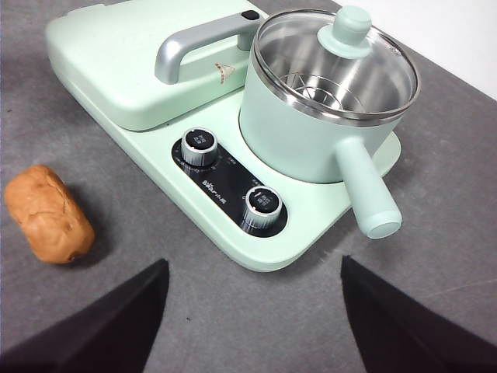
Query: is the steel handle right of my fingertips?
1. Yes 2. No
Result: 2
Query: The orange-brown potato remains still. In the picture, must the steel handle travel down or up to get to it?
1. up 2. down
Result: 2
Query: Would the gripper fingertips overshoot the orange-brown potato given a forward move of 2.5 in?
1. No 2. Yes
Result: 1
